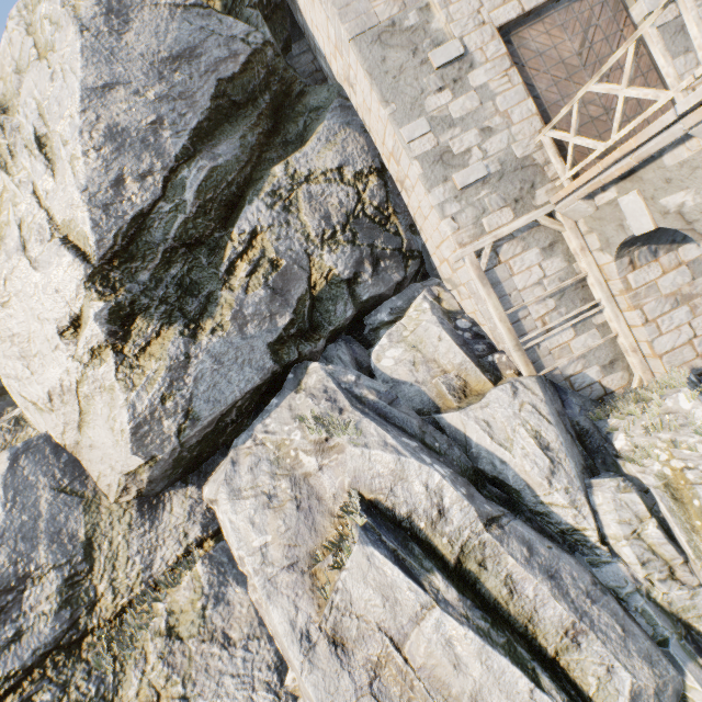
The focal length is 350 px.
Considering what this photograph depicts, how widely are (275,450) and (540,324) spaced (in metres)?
6.53

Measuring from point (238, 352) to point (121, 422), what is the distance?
2.69m

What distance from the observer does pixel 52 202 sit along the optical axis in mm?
7715

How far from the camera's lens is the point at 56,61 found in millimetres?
8352

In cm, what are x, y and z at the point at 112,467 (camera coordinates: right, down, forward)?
(-542, 265, 797)

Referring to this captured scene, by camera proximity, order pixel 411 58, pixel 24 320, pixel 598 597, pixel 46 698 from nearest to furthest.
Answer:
pixel 598 597 < pixel 46 698 < pixel 411 58 < pixel 24 320

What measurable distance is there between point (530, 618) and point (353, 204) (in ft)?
30.4

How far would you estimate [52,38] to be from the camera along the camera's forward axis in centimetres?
863

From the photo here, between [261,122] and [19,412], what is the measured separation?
11434 millimetres

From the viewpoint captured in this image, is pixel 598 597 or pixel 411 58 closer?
pixel 598 597

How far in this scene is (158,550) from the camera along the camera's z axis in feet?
24.7

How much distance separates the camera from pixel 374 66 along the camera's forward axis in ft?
25.8

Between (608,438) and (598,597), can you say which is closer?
(598,597)

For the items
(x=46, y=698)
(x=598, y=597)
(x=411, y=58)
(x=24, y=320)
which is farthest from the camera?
(x=24, y=320)

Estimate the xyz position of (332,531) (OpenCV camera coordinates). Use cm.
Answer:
(-34, 339, 660)

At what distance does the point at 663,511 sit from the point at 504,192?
22.6 ft

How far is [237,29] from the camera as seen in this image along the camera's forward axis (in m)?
9.15

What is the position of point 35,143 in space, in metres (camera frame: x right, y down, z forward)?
(-7.31, -4.82, 8.14)

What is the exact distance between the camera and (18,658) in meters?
6.34

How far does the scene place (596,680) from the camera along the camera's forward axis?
16.2ft

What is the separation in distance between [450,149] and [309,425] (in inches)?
268

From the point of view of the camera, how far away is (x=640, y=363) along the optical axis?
7766 millimetres
